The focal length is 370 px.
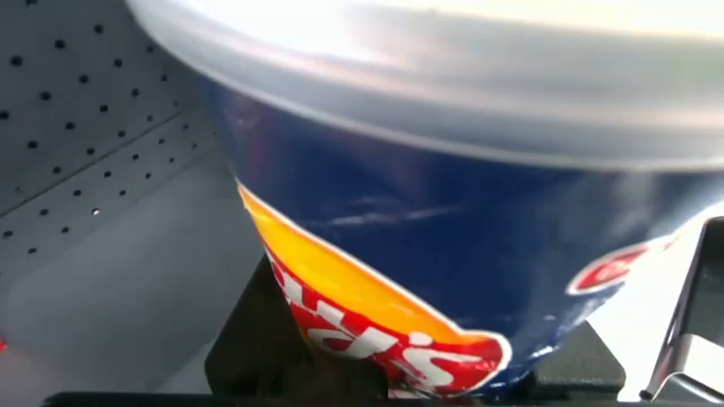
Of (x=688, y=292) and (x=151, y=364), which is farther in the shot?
(x=688, y=292)

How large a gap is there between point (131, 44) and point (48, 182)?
107mm

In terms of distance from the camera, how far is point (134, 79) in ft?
0.84

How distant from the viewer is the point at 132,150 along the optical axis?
11.02 inches

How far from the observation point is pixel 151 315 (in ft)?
0.82

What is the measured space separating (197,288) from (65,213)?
10.8 centimetres

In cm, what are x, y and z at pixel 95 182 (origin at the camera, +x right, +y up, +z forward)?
(-19.5, 1.9, 26.8)

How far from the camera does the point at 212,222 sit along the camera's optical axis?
300 millimetres

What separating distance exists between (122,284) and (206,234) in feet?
0.22

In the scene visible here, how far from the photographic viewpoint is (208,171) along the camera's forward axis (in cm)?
33.1

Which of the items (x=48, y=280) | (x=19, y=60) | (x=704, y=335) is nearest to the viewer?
(x=19, y=60)

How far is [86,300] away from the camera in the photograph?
25.2 centimetres

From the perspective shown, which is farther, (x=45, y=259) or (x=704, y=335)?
(x=704, y=335)

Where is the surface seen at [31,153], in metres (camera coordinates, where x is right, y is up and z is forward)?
(-0.206, 0.034, 0.227)

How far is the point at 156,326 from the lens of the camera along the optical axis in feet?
0.81

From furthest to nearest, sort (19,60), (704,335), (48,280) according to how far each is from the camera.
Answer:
(704,335) > (48,280) > (19,60)

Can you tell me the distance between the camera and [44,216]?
0.25 metres

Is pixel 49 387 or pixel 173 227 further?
pixel 173 227

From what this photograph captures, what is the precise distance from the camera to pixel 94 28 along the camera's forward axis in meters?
0.22

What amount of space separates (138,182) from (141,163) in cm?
1.7

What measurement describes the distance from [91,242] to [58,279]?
33 mm

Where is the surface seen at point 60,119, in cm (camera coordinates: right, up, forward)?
(-19.0, 5.6, 23.0)

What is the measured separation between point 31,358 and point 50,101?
0.523 ft
